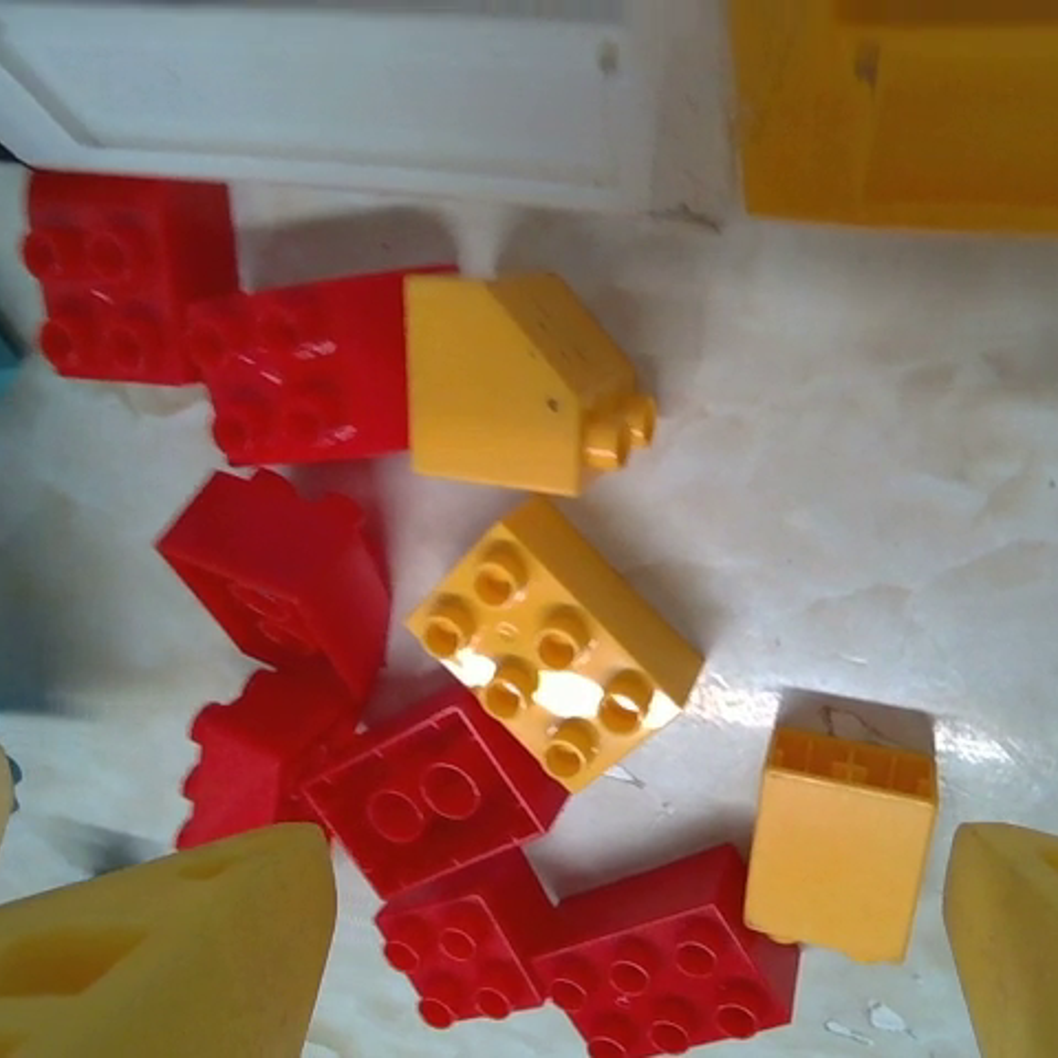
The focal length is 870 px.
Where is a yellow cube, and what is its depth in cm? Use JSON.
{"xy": [840, 827], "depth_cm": 15.9}
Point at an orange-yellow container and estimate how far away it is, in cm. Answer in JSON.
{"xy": [1032, 111], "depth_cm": 9.4}
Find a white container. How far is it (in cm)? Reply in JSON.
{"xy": [327, 100], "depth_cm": 11.8}
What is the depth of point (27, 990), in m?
0.07
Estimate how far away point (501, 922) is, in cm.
18.7
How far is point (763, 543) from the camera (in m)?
0.16
